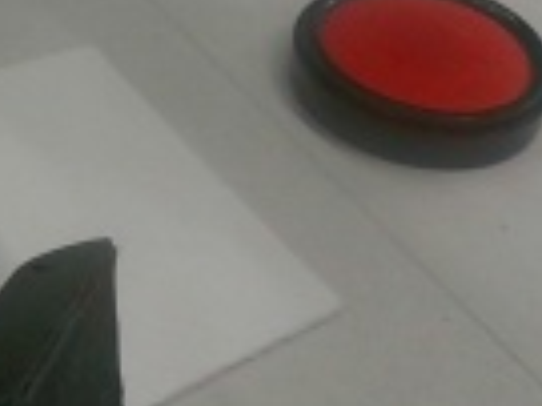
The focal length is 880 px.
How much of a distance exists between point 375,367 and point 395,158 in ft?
0.20

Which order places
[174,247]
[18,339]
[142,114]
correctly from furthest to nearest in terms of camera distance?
[142,114] → [174,247] → [18,339]

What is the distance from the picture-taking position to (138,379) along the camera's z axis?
0.523 feet

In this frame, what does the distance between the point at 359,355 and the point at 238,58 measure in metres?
0.10

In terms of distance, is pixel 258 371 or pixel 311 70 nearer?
pixel 258 371

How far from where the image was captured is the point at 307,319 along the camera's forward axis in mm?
174

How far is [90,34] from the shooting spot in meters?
0.24

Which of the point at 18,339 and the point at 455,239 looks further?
the point at 455,239

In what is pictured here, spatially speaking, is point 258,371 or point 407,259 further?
point 407,259

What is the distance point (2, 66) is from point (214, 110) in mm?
55

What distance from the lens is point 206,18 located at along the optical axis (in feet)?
0.81

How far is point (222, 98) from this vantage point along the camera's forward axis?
22.3 centimetres

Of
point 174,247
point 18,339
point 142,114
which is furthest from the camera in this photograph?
point 142,114

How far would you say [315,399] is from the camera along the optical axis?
6.31 inches

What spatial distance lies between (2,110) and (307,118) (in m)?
0.07

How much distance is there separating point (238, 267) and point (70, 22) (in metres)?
0.10

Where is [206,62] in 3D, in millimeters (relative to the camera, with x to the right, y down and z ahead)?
(-17, -37, 233)

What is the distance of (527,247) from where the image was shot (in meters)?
0.20

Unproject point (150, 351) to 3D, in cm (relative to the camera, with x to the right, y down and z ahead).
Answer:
(-2.3, 2.8, 16.4)

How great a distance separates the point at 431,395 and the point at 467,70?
93 mm

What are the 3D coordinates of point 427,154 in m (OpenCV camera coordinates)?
(0.038, -0.011, 0.213)

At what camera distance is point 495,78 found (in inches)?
8.72

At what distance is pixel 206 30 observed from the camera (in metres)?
0.24
